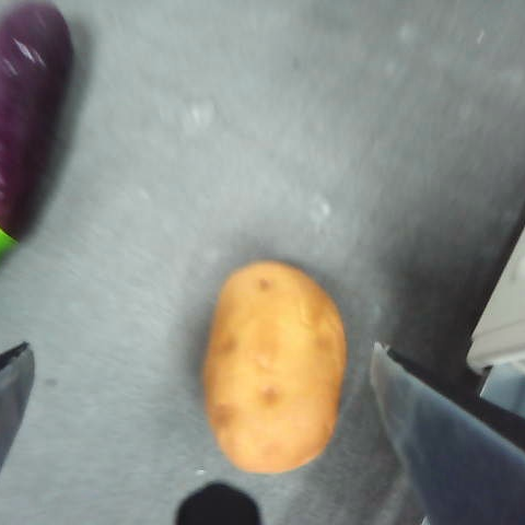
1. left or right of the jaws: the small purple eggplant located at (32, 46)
left
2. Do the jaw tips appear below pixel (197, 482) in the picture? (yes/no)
no
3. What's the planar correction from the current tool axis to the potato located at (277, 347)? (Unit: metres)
right by 0.027 metres / down by 0.034 metres
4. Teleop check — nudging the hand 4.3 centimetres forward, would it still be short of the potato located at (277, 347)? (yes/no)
yes
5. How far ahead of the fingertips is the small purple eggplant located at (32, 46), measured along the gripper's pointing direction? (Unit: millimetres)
177 millimetres
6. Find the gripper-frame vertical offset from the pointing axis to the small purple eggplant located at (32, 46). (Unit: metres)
up by 0.084 metres
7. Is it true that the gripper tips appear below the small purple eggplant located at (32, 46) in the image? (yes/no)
yes
